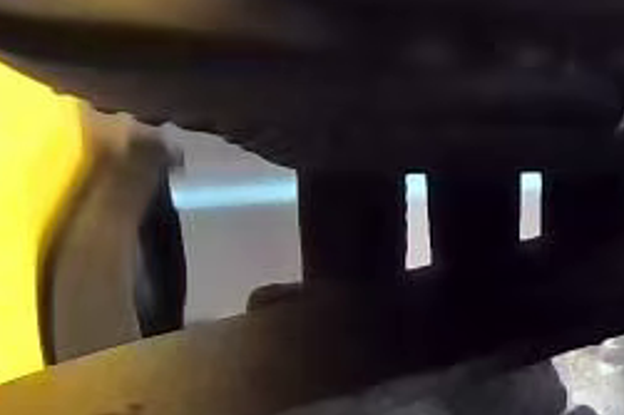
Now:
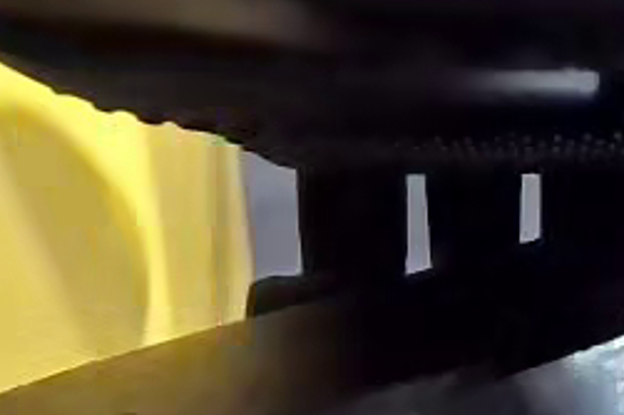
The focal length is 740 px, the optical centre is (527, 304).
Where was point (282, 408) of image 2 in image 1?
on the gripper
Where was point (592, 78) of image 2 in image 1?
on the gripper
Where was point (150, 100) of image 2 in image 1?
on the gripper
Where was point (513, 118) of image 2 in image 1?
on the gripper
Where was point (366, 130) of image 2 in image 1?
on the gripper
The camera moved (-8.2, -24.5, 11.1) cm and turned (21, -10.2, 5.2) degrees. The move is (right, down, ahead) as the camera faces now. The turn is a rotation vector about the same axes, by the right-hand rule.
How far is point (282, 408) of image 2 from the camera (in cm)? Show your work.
Same point in image 1: it moves with the camera, so can't triangulate
Estimated depth ≈ 6.9 cm
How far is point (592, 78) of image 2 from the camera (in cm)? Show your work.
Same point in image 1: it moves with the camera, so can't triangulate
Estimated depth ≈ 5.8 cm
